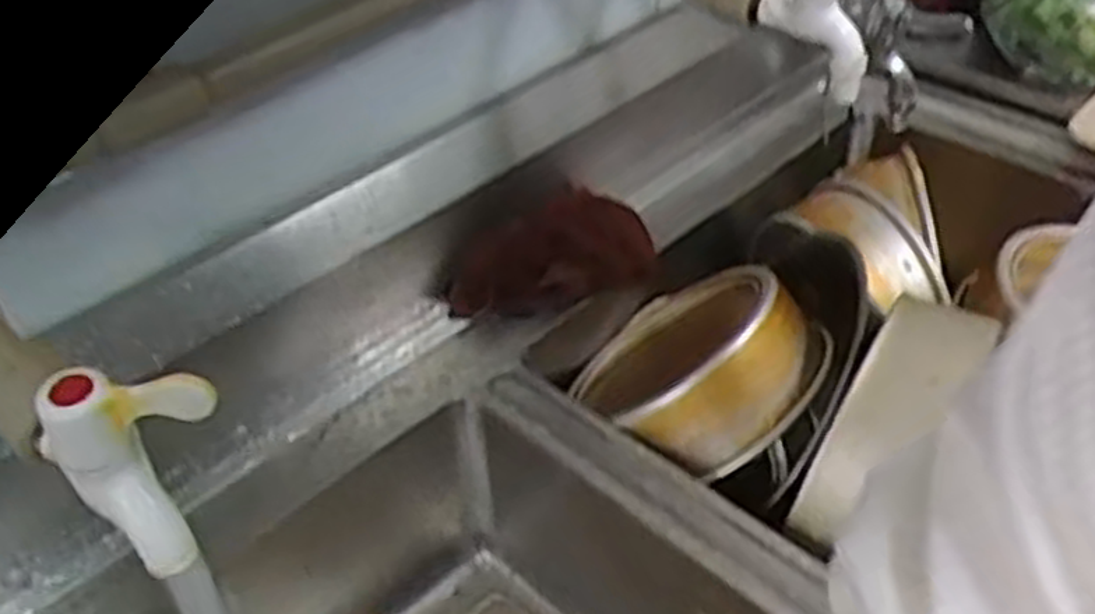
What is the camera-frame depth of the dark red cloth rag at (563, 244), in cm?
84.0
